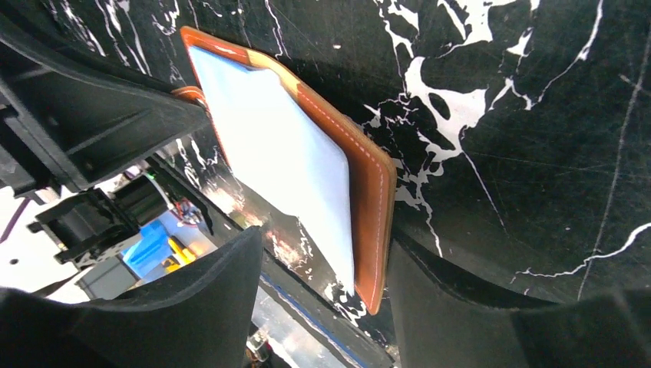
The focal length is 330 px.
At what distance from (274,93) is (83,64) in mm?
111

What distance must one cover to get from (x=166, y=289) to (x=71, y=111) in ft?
0.49

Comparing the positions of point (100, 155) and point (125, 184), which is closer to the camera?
point (100, 155)

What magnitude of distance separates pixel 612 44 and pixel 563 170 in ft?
0.11

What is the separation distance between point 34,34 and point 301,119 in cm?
14.7

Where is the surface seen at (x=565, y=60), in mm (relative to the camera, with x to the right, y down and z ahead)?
(56, -30, 77)

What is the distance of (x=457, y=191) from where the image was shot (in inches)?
4.83

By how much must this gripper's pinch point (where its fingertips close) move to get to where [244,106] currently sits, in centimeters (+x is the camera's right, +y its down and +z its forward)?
(-4.0, -6.1, 2.1)

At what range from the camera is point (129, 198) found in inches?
17.08

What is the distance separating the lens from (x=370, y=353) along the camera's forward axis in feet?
1.06

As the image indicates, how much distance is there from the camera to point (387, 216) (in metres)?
0.12

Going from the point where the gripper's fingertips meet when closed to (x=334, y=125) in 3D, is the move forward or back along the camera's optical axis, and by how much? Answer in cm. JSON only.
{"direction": "back", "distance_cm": 2.8}

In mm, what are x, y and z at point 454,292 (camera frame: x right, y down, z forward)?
(29, 24, 75)

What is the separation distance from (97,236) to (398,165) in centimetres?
39.7

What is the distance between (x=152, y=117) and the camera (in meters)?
0.20

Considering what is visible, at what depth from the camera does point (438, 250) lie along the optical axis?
15.1 cm

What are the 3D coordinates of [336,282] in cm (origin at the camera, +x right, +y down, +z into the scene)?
(0.8, 7.5, 26.2)

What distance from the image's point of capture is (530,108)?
88 mm

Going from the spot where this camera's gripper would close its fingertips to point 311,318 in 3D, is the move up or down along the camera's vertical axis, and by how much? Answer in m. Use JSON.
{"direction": "down", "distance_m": 0.135}

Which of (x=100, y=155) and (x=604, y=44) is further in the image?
(x=100, y=155)

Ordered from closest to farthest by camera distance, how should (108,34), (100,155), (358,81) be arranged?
(358,81), (100,155), (108,34)

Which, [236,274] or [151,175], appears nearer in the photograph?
[236,274]

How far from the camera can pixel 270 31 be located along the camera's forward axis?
0.14 m

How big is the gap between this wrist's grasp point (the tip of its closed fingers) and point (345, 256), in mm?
20

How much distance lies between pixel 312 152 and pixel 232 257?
0.188 ft

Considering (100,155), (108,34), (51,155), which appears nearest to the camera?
(51,155)

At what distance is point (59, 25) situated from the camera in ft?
1.18
